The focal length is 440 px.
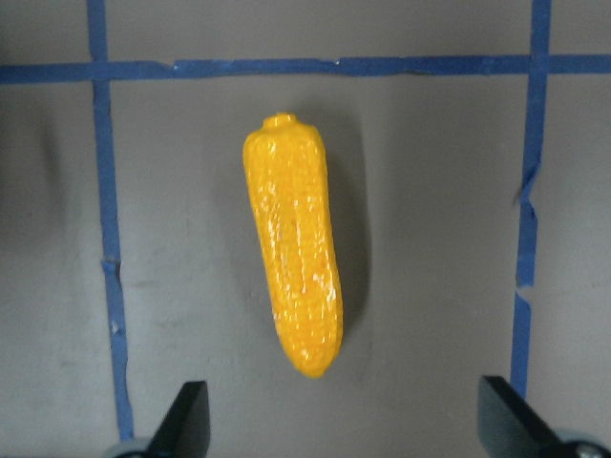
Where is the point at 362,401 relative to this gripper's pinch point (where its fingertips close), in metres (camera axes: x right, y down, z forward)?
(0.020, 0.046, 0.108)

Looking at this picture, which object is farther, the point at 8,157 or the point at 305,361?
the point at 8,157

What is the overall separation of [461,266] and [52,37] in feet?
0.85

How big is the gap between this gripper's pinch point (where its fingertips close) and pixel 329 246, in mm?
78

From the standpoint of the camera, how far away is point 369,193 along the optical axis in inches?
9.70

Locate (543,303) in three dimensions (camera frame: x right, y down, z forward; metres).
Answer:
(0.134, 0.045, 0.253)

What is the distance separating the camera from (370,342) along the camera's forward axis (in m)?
0.26

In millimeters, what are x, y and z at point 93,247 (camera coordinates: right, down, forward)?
(-128, 13, 258)

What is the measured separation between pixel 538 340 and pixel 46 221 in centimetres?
29.6

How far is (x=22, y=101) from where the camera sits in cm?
24.6

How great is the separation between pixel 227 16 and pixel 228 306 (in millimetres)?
162

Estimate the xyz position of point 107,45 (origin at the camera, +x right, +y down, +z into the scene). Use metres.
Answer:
(-0.110, -0.098, 0.238)

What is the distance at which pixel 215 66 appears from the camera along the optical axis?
238 mm

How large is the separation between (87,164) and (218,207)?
0.256 ft

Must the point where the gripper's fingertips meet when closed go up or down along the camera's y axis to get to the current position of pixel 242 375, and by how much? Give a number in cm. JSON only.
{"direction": "down", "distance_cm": 3.1}

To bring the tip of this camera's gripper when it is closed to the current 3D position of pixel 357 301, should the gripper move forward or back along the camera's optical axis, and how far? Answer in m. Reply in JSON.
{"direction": "forward", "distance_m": 0.097}

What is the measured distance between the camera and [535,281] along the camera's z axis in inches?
9.90

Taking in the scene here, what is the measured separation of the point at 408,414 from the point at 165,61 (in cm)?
24.8

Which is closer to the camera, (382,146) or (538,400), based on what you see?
(382,146)

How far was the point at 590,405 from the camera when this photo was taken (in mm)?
261

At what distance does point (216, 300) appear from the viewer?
0.26 metres

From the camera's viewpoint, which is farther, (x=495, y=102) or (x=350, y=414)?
(x=350, y=414)

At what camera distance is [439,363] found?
0.26 m

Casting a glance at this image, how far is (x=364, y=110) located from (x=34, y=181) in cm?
19.2

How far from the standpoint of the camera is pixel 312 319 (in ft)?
0.73
